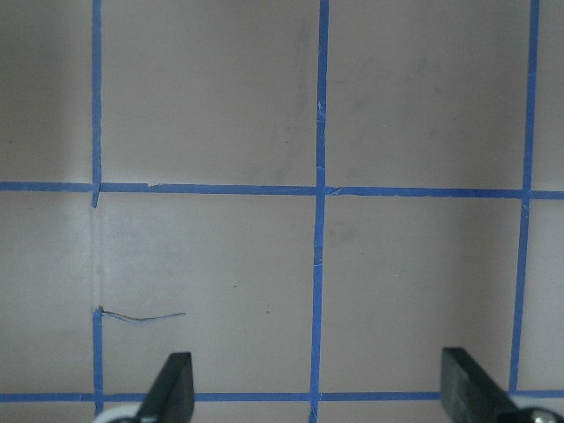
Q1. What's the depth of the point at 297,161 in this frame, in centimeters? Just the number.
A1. 45.7

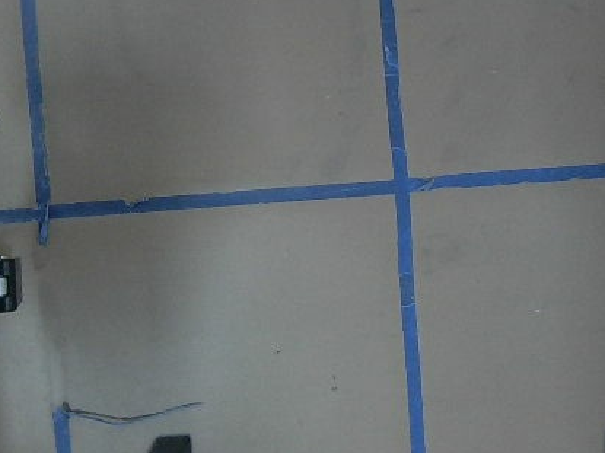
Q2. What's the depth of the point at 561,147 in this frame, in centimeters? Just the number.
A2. 46.4

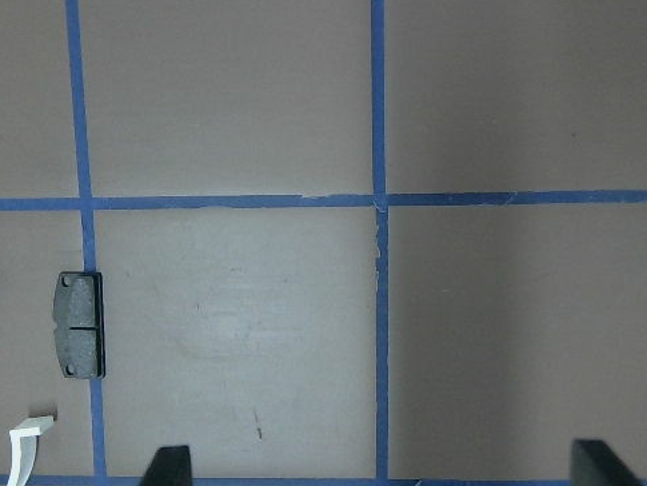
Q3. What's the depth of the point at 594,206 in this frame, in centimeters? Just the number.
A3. 48.8

